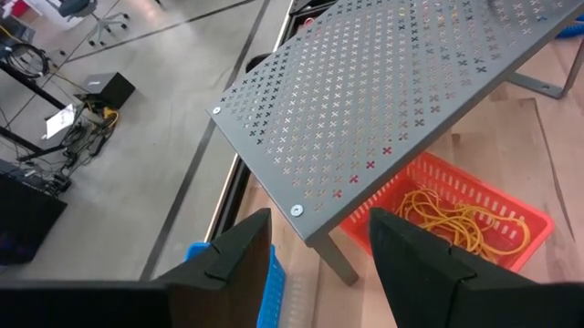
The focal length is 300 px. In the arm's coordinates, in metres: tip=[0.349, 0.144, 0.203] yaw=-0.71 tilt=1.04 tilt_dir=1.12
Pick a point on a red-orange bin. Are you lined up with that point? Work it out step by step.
Red-orange bin: at (456, 205)
Going straight down, the gripper lands at: (369, 275)
Offset right in the picture: about 0.073 m
Offset up in the picture: about 0.090 m
Picture right, in the arm's axes = (cos(yaw), sin(yaw)) = (cos(-0.71), sin(-0.71)) = (0.758, -0.652)
Picture up, in the arm's axes = (-sin(yaw), cos(yaw)) = (0.652, 0.758)
Move = offset right * picture right + offset up * picture up = 0.073 * (0.758, -0.652) + 0.090 * (0.652, 0.758) = (0.114, 0.021) m
New position = tip + move = (0.349, 0.144) + (0.114, 0.021) = (0.463, 0.165) m
Length of the move = sqrt(0.114^2 + 0.021^2) = 0.116 m
Lined up (within 0.02 m)? 0.116 >= 0.02, so no
